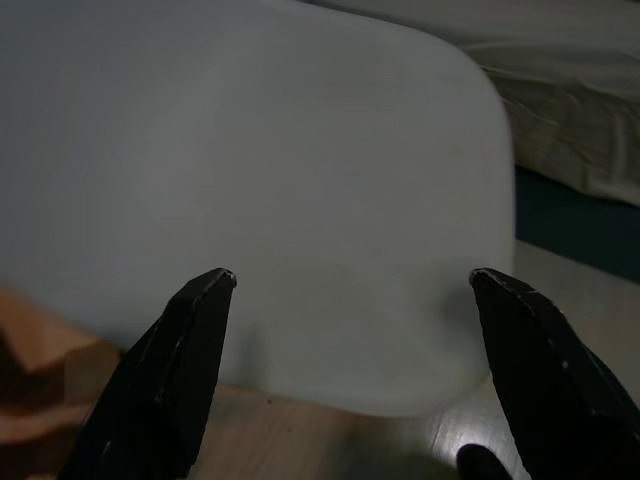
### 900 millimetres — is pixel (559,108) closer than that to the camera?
Yes.

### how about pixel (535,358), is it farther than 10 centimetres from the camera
No.

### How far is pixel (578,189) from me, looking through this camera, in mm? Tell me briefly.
From the lens, pixel (578,189) is about 583 millimetres away.

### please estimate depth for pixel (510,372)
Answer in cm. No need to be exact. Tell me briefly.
Measured from the camera, pixel (510,372) is 9 centimetres away.

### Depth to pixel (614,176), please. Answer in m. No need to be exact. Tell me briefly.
The distance between the lens and pixel (614,176) is 0.53 metres.

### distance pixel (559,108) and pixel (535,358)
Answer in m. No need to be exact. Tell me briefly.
The actual distance between pixel (559,108) and pixel (535,358) is close to 0.50 metres.

